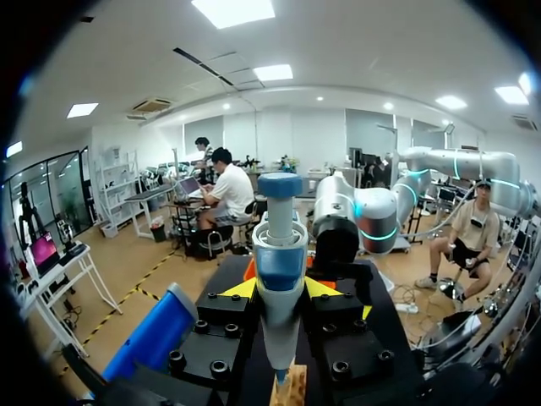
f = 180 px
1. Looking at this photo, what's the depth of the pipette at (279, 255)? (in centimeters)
7.6 cm or so.
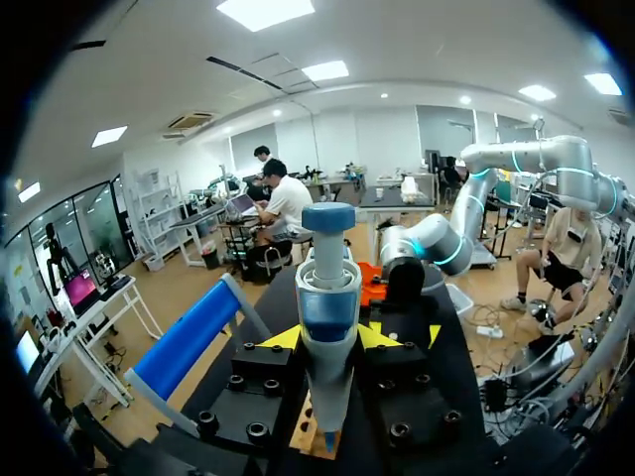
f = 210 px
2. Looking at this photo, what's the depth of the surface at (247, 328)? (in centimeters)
61.0 cm or so.
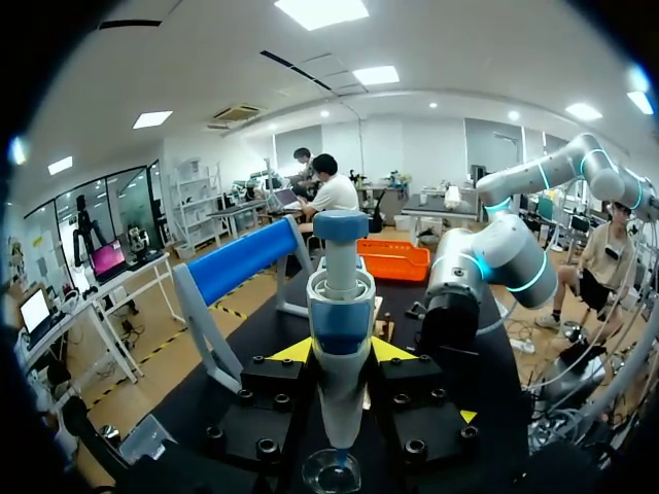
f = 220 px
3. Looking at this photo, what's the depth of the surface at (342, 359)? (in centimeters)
9.2 cm or so.
